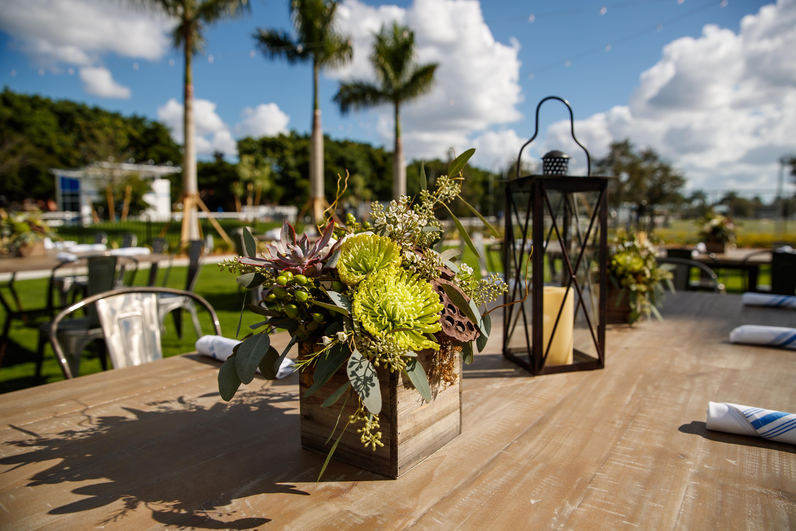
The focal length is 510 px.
length estimate for the cream pillar candle:
12.1 centimetres
the rustic wood box seen at (395, 420) width across:
11.0 centimetres
the folded white napkin seen at (226, 350) camera distance:
82.9 centimetres
